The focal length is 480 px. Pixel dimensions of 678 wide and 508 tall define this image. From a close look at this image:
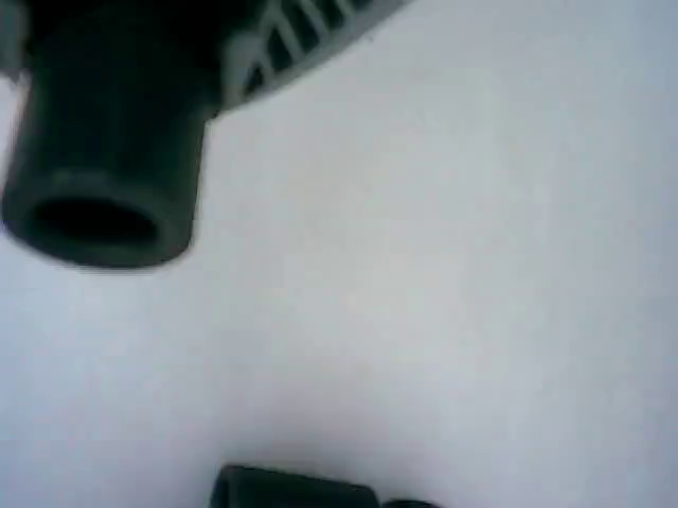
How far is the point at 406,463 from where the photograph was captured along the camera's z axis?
0.696 feet

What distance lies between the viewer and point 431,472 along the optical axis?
0.21 meters

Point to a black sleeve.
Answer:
(106, 159)

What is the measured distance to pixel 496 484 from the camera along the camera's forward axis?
20.4 cm

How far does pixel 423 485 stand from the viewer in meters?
0.21

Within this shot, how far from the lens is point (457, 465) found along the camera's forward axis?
0.21 meters
